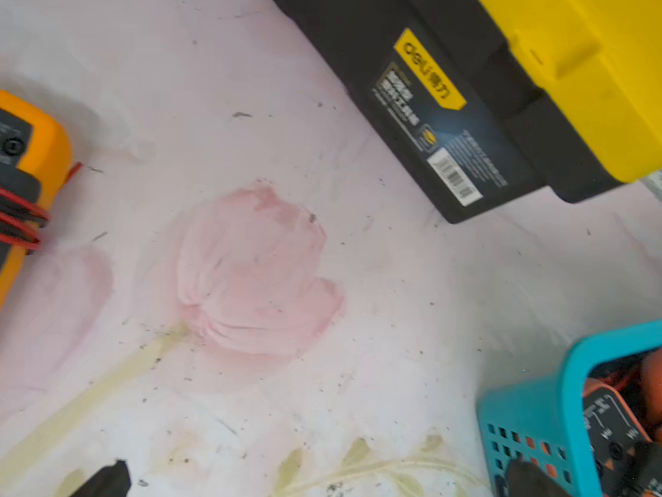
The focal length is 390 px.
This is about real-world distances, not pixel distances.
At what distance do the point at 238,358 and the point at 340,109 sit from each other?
7.49 inches

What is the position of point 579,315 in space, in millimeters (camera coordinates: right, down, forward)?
(217, 56, 354)

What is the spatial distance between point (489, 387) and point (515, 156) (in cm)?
16.1

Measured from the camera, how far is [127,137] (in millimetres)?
246

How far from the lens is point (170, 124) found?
0.845 feet

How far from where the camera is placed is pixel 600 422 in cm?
24.7

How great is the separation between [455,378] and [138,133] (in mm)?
268

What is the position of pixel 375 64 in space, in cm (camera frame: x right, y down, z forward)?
(2.9, -11.5, 27.2)

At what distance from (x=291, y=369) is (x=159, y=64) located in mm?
207

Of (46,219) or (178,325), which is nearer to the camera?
(46,219)

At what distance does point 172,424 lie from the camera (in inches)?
8.48

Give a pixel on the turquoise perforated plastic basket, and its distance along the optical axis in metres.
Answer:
(538, 403), 0.225 metres

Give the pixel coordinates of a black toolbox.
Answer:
(616, 56)

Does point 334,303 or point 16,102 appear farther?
point 334,303

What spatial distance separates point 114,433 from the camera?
204mm

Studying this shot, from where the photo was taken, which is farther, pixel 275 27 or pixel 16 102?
pixel 275 27

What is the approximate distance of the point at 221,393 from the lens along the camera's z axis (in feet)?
0.750

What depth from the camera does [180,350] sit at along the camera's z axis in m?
0.226

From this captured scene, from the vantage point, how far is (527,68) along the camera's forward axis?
7.57 inches

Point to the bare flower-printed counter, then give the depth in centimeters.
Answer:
(249, 103), 28.3 centimeters
